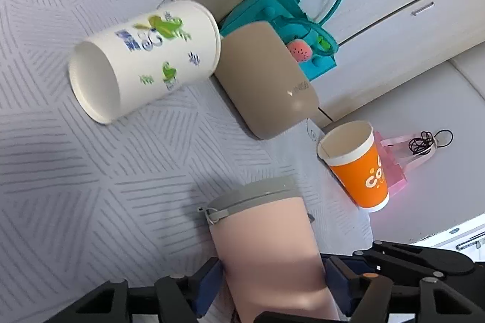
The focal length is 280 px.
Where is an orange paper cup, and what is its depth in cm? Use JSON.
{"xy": [349, 150], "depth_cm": 35.6}
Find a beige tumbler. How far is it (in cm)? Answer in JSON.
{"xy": [260, 228], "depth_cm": 14.3}
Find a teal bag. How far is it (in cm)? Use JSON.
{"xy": [271, 3], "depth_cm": 52.1}
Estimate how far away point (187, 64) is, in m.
0.14
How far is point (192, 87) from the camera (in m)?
0.22
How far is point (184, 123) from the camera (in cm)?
19.5
